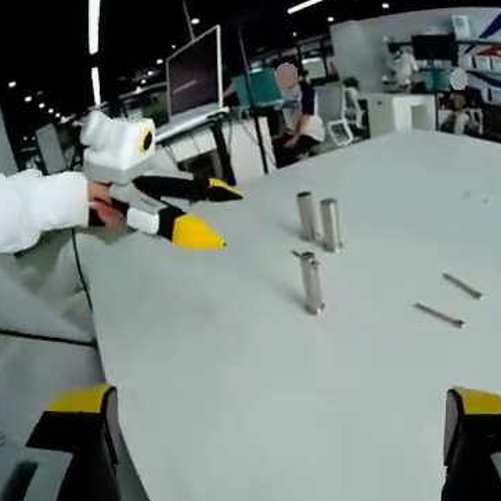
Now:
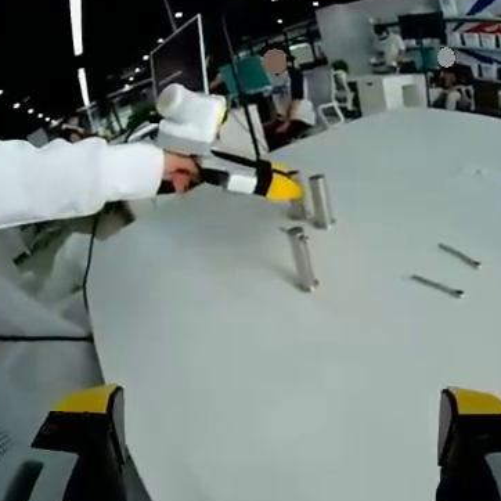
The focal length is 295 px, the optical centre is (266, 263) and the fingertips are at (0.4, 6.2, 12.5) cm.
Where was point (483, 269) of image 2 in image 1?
[485, 299]
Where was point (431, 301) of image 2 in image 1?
[433, 329]
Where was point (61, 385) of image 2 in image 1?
[61, 387]
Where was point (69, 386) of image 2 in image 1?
[72, 390]
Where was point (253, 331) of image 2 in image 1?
[260, 350]
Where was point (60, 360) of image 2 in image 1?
[63, 363]
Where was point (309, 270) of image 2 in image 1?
[317, 294]
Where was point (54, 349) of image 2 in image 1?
[58, 351]
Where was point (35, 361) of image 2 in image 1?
[38, 363]
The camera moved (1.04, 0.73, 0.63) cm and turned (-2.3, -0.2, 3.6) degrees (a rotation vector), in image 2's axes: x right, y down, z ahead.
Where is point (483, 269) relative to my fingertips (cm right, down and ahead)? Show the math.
Match in image 1: (485, 299)
Lens distortion: too large to triangulate
Depth ≈ 22.8 cm
Right of the camera ≈ 20.9 cm
Down from the camera ≈ 0.5 cm
From the fingertips = (right, down, depth) - fingertips = (20.9, 0.5, 22.8) - (0.4, 6.2, 12.5) = (20.5, -5.7, 10.3) cm
Would closing now pinch that exact spot? no
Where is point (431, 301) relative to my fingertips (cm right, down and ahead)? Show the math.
Match in image 1: (433, 329)
Lens distortion: too large to triangulate
Depth ≈ 22.1 cm
Right of the camera ≈ 14.0 cm
Down from the camera ≈ 3.2 cm
From the fingertips = (right, down, depth) - fingertips = (14.0, 3.2, 22.1) - (0.4, 6.2, 12.5) = (13.6, -3.0, 9.6) cm
Would closing now pinch that exact spot? no
